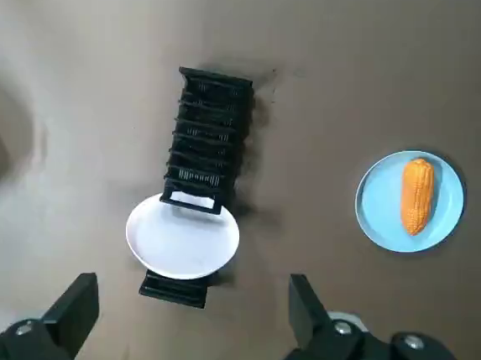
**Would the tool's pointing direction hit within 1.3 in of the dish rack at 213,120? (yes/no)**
no

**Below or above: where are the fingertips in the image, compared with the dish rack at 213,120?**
below

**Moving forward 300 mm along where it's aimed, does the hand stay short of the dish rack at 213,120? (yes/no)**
yes

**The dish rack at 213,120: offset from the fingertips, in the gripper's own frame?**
0.3 in right, then 3.2 in up, then 16.7 in forward

